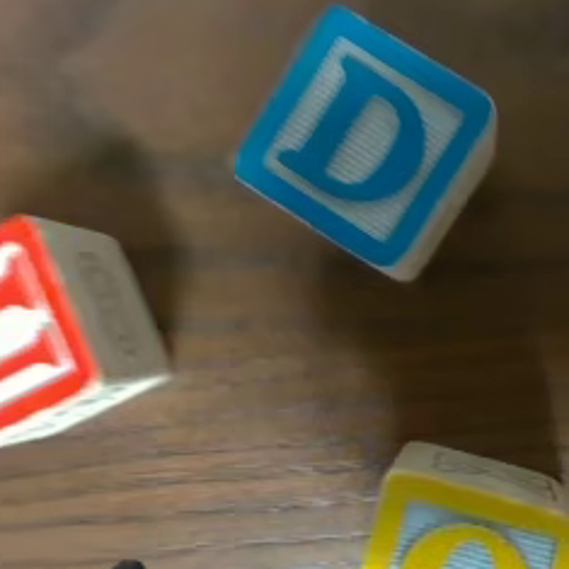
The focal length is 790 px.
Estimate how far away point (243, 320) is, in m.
0.15
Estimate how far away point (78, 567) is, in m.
0.16
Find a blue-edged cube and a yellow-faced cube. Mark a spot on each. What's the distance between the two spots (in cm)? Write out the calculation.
Blue-edged cube: at (366, 153), depth ≈ 11.8 cm
Yellow-faced cube: at (473, 543), depth ≈ 11.5 cm
Difference in the image plane ≈ 6.0 cm
Depth difference = 11.8 - 11.5 = 0.3 cm
Distance = sqrt(difference in the image plane^2 + depth difference^2) = sqrt(6.0^2 + 0.3^2) = 6.0 cm
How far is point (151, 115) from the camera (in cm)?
15.6
